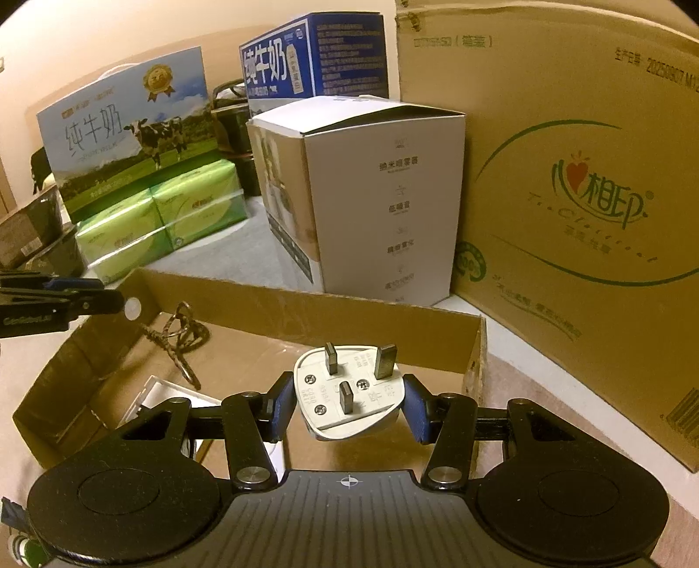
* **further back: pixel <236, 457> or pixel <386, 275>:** pixel <386, 275>
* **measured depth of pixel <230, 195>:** 45 cm
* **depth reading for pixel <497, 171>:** 22 cm
